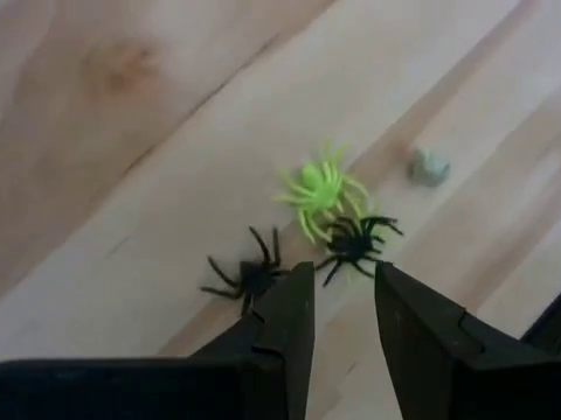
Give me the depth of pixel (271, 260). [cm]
12.5 cm
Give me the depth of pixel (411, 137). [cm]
13.2 cm
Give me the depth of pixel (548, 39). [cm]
14.3 cm
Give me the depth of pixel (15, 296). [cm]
9.8 cm
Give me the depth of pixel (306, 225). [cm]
12.5 cm
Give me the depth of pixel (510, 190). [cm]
16.8 cm
